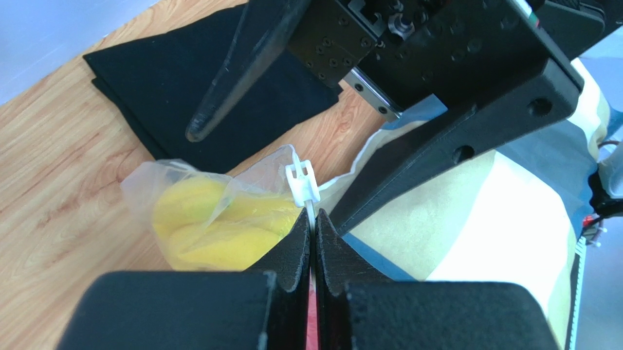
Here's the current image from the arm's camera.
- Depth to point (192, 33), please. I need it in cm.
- About 46.6 cm.
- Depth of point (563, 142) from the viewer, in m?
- About 0.438 m.
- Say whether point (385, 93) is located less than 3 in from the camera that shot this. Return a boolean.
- False
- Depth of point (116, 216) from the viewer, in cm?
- About 36.6 cm.
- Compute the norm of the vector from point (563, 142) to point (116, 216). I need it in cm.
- About 59.3 cm.
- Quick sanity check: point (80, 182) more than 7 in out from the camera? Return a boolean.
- True
